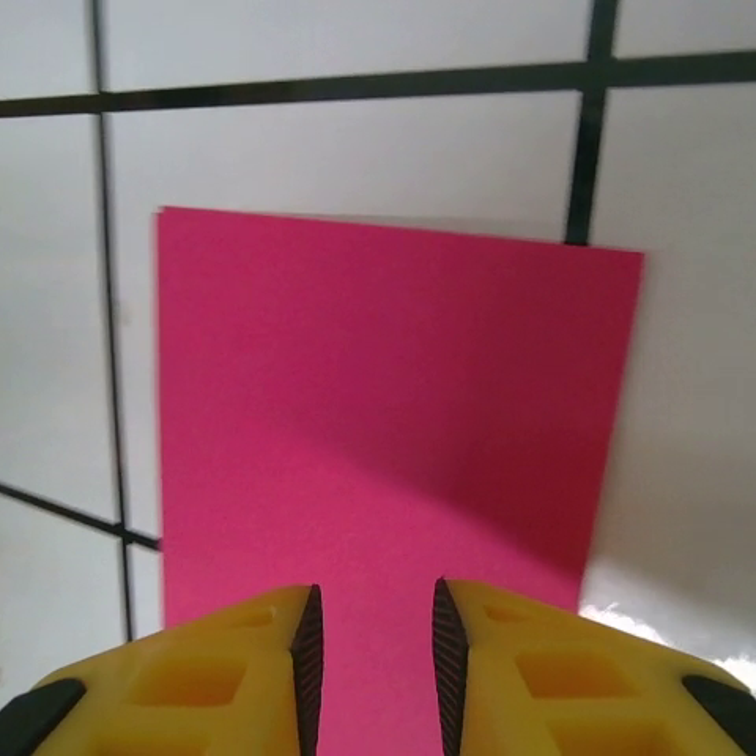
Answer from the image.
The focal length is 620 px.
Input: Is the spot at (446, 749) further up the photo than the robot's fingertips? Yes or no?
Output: No.
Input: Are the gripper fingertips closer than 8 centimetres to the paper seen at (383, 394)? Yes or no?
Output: Yes.
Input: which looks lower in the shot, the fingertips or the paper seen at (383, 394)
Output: The fingertips.
